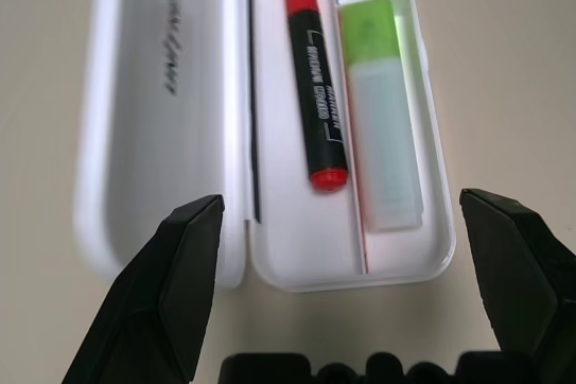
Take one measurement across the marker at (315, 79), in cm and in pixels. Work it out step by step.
Real size ≈ 1.6 cm
Edge pixels: (296, 82), (330, 77)
Size in the image = √((330 - 296)² + (82 - 77)²) = 34 px
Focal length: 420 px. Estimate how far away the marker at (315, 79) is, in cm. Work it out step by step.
Depth = focal length · real size / size in the image = 420 · 1.6 / 34 = 19.8 cm
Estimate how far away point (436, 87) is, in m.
0.198
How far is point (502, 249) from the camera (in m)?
0.098
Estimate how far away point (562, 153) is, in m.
0.177
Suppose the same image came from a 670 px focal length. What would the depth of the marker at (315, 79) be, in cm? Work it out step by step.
Depth = focal length · real size / size in the image = 670 · 1.6 / 34 = 31.5 cm
